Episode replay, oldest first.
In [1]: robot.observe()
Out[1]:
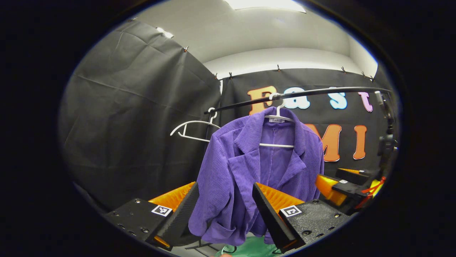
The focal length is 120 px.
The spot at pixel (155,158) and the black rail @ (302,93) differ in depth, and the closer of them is the black rail @ (302,93).
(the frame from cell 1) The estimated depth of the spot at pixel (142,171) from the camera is 42.3 centimeters.
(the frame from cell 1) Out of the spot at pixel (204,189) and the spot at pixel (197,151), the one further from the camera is the spot at pixel (197,151).
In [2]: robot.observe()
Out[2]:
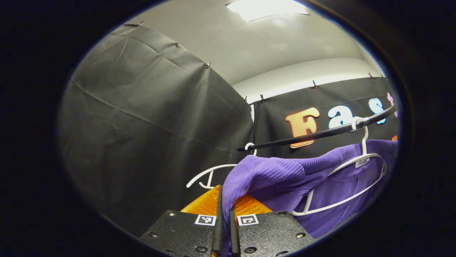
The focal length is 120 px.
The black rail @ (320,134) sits 19.9 centimeters from the camera.
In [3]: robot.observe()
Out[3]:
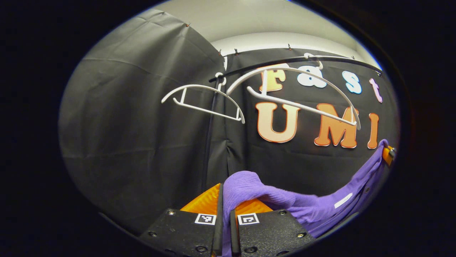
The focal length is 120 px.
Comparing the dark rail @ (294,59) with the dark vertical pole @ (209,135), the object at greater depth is the dark vertical pole.
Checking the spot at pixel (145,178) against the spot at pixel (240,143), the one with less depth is the spot at pixel (145,178).
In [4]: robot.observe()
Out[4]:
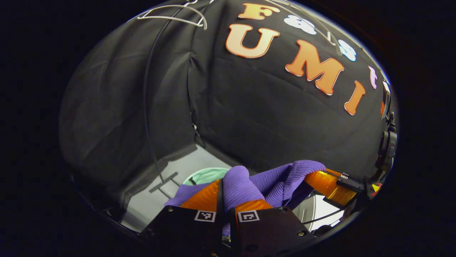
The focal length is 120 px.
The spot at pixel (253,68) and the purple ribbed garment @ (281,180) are 66.0 centimeters apart.
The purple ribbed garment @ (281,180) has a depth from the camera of 14.9 centimeters.
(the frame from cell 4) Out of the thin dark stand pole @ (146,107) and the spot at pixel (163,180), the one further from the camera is the spot at pixel (163,180).
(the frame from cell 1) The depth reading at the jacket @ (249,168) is 25.7 centimeters.
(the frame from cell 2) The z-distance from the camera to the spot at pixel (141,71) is 32.7 centimeters.
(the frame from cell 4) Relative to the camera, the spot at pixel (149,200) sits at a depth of 44.1 centimeters.
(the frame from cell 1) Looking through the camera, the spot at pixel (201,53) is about 180.5 centimeters away.
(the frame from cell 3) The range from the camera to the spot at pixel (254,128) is 84.2 centimeters.
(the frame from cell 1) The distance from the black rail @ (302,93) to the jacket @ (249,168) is 29.3 centimeters.
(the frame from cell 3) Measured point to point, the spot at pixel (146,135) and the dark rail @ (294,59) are 61.0 centimeters apart.
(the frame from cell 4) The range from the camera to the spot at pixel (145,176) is 56.3 centimeters.
